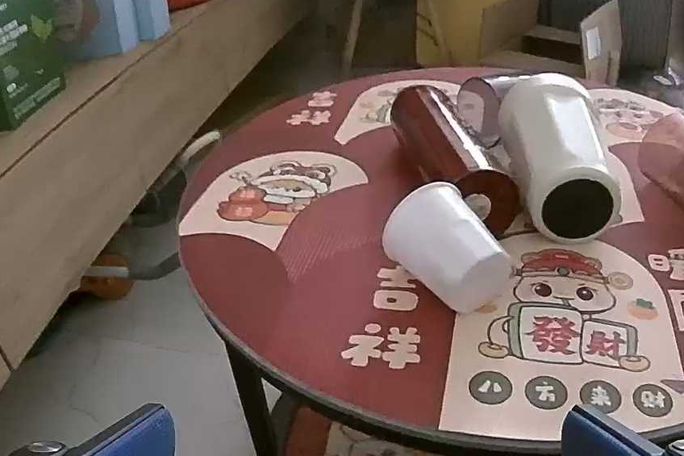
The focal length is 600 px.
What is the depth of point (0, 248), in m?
0.635
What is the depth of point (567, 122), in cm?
42.1
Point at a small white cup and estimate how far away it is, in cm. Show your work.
Pixel: (435, 235)
Opposite edges: (405, 199), (484, 303)
Apparent size = √((484 - 405)² + (303 - 199)²) = 131 px
True size ≈ 8.1 cm
Depth = focal length · true size / apparent size = 600 · 8.1 / 131 = 37.1 cm
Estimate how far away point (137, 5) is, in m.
0.904
